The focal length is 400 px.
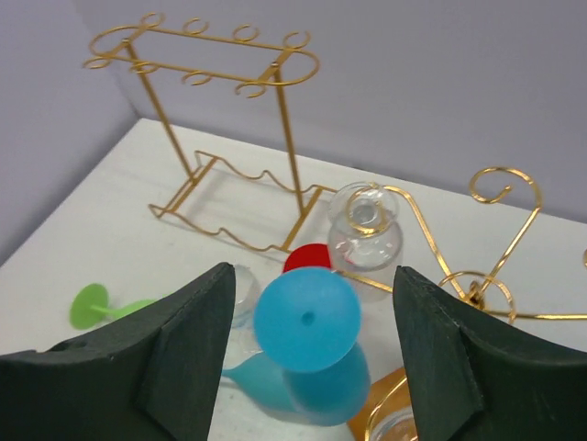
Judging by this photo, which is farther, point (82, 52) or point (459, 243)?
point (82, 52)

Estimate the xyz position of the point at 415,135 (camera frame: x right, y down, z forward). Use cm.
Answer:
(21.4, -14.9, 68.7)

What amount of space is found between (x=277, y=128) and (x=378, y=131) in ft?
0.72

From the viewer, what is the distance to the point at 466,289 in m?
0.62

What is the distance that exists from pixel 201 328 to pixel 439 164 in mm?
687

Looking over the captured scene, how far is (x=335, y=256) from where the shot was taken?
0.34 m

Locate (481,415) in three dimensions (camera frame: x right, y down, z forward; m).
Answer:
(0.033, 0.034, 0.067)

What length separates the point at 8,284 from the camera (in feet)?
2.48

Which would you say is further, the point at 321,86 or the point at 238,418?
the point at 321,86

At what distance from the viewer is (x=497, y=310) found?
23.39 inches

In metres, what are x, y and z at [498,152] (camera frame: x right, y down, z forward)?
(0.341, -0.112, 0.638)

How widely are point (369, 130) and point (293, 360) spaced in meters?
0.55

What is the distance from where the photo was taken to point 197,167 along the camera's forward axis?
2.844ft

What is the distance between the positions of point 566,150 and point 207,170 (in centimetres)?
66.0

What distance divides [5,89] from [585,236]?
3.411 ft

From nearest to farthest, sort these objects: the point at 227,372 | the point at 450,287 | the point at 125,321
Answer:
1. the point at 125,321
2. the point at 227,372
3. the point at 450,287

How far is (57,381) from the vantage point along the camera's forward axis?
50mm

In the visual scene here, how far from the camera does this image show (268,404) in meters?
0.52

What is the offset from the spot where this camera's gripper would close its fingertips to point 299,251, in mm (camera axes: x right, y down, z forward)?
(1, 22, 367)

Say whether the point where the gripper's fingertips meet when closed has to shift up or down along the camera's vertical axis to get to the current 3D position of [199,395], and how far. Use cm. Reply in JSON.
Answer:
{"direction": "down", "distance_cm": 2.8}

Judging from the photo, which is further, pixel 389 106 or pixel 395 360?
pixel 389 106

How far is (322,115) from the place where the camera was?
0.74 meters

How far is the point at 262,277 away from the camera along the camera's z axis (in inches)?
27.12

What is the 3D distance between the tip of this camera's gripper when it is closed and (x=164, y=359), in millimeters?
75

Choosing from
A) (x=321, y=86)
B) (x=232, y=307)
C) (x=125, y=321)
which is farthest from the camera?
(x=321, y=86)

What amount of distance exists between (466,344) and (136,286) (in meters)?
0.72

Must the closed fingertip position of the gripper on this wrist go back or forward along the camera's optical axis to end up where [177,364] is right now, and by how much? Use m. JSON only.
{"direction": "back", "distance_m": 0.058}
